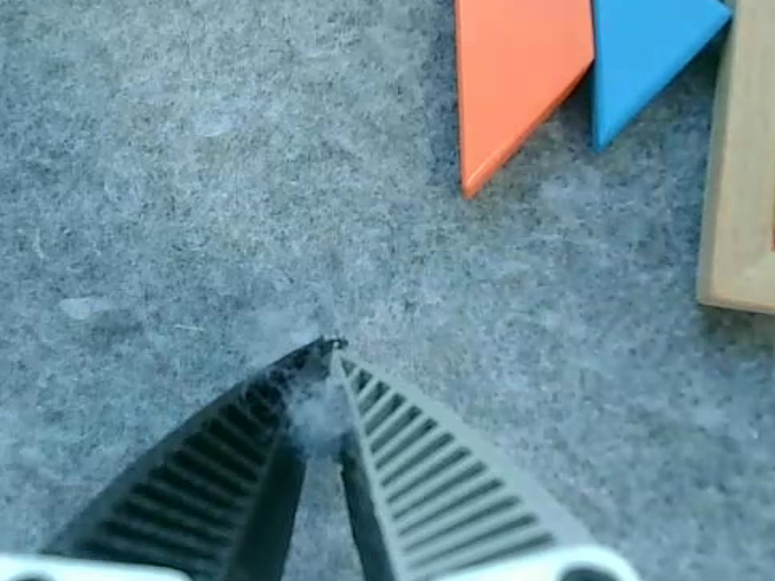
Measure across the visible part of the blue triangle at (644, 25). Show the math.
Physical size: about 2.2 cm
Endpoints: (596, 27), (726, 24)
Size in pixels = sqrt((726 - 596)^2 + (27 - 24)^2) = 130 px
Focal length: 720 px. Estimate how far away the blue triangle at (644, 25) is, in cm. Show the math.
Distance = focal length * physical size / size in pixels = 720 * 2.2 / 130 = 12.2 cm
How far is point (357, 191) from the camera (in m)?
0.15
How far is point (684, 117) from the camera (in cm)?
13.7
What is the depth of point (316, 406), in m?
0.11
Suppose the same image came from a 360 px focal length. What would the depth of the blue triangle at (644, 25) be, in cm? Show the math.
Distance = focal length * physical size / size in pixels = 360 * 2.2 / 130 = 6.1 cm
